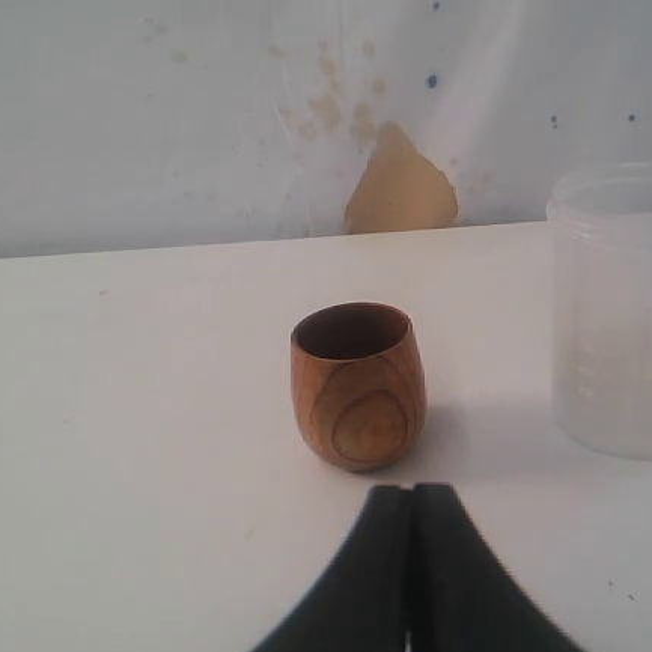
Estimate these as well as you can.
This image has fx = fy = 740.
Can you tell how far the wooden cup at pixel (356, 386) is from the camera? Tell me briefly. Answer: The z-distance from the camera to the wooden cup at pixel (356, 386) is 37.3 centimeters.
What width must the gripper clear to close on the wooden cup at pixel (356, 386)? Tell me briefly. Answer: To grasp the wooden cup at pixel (356, 386), the gripper must open about 6.9 centimeters.
